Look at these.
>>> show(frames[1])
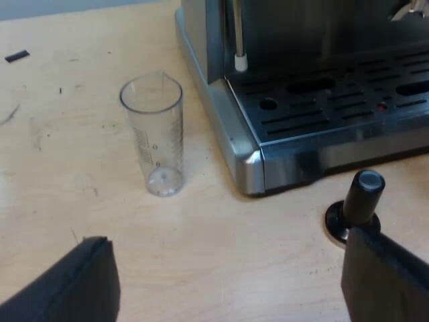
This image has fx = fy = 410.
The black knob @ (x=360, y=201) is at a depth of 33.7 centimeters.
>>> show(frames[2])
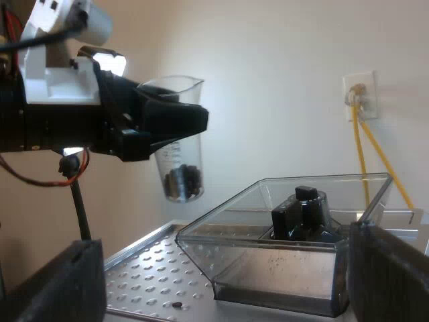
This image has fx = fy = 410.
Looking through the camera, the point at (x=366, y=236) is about 9.9 centimeters away.
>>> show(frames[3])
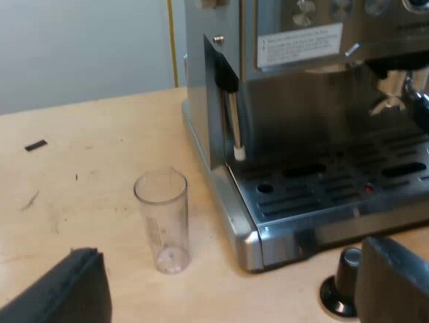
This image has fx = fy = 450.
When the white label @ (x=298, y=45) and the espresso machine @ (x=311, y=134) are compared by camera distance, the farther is the espresso machine.
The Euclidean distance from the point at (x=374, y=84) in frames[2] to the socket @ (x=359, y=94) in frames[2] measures 4.1 centimeters.
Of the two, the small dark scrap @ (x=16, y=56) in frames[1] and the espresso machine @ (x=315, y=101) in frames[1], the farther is the small dark scrap.
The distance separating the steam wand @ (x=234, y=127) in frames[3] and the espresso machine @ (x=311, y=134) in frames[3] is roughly 11.8 centimeters.
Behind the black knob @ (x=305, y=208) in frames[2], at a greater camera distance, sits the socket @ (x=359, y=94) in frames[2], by 66.1 centimeters.
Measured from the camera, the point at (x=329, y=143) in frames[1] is 38.4 centimeters away.
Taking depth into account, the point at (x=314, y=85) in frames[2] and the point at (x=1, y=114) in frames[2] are 90.4 centimeters apart.
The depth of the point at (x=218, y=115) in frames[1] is 41.5 centimeters.
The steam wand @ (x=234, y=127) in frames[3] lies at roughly 48.6 centimeters from the camera.
